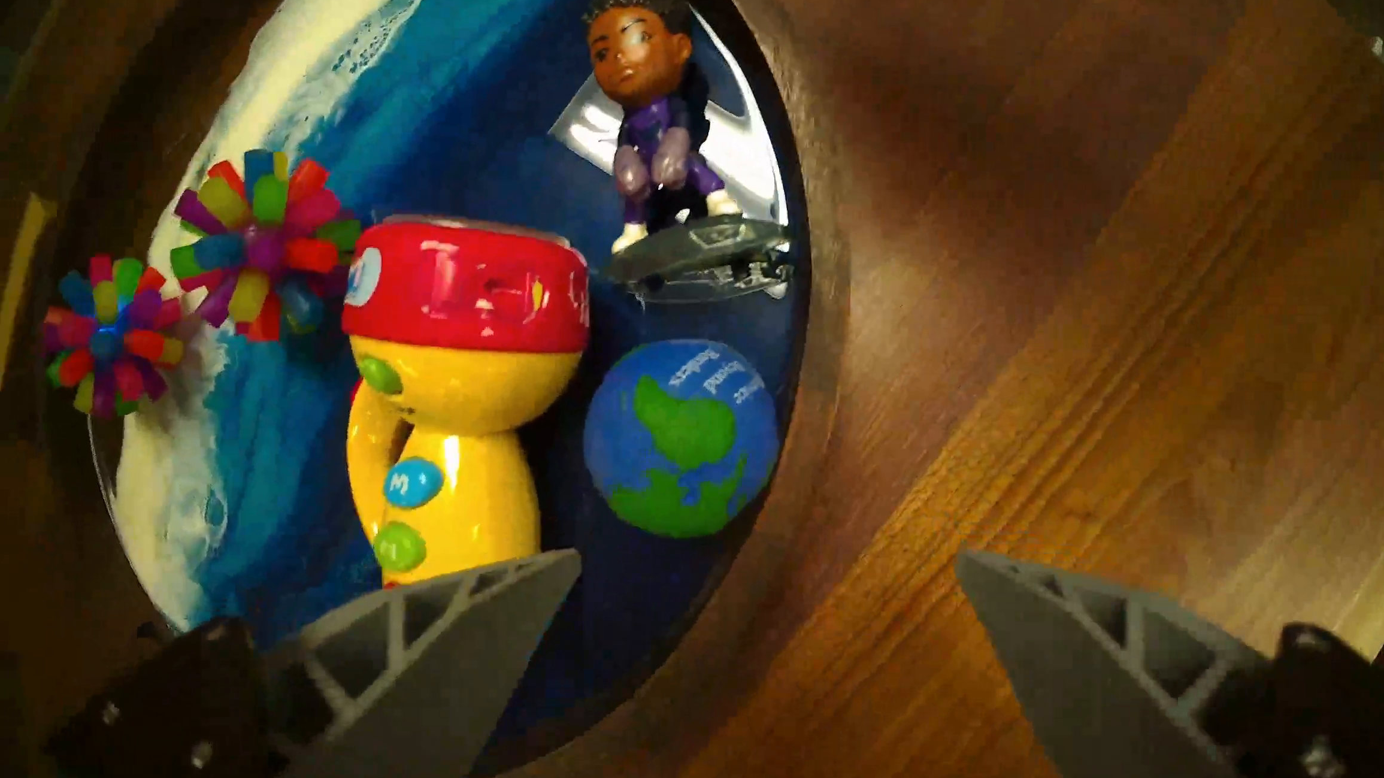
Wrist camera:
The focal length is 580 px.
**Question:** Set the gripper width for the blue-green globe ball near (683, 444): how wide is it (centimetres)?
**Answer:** about 6.0 cm

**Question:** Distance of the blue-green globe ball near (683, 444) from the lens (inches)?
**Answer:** about 6.6 in

